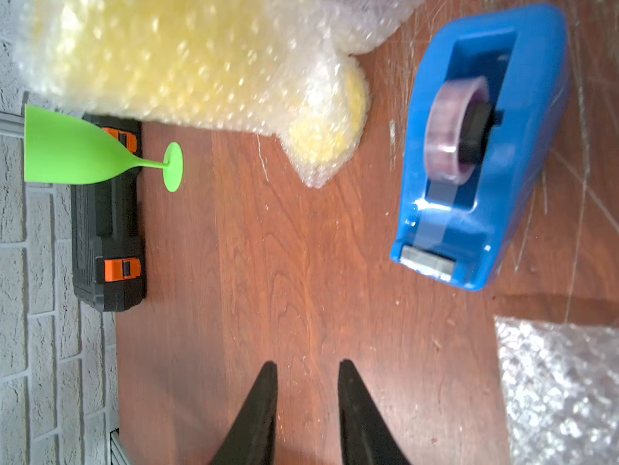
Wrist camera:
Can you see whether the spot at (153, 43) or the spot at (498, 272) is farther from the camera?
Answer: The spot at (498, 272).
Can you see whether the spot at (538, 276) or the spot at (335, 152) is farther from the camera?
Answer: The spot at (335, 152).
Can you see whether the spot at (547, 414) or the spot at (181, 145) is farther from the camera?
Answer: The spot at (181, 145).
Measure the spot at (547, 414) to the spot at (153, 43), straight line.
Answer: Around 23.3 cm.
